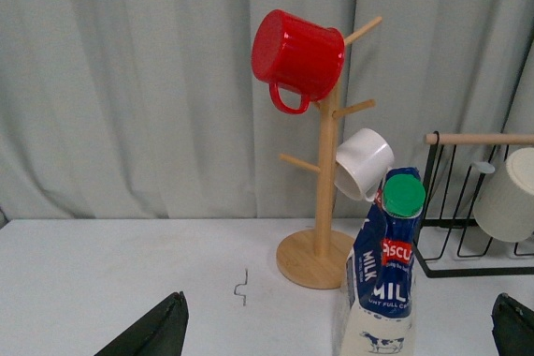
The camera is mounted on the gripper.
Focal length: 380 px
In the wrist camera, up or down from the end effector centerline, how far is the milk at column 379, row 305? Measure in cm. -> Down: 13.3 centimetres
What left-right shift would put the TCP in line with the milk at column 379, row 305? Measure in cm. -> Right: 5.3 centimetres
How far should the end effector advance along its axis to be level with the milk at column 379, row 305? Measure in cm. -> 13.7 centimetres
